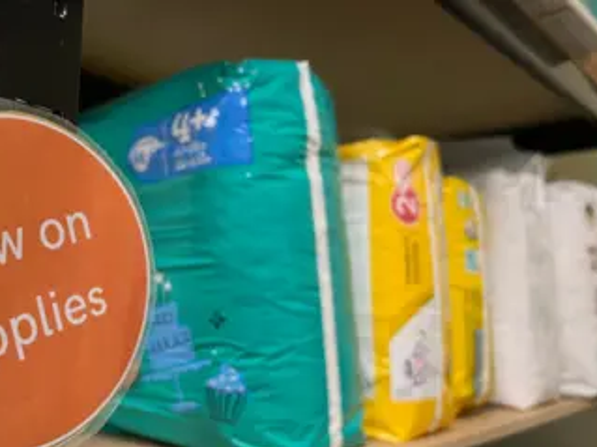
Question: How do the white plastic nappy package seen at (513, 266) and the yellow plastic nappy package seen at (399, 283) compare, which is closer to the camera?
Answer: The yellow plastic nappy package

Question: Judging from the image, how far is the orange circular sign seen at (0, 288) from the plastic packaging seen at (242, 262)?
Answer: 244 millimeters

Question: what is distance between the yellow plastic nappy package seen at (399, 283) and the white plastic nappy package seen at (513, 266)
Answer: 212 millimeters

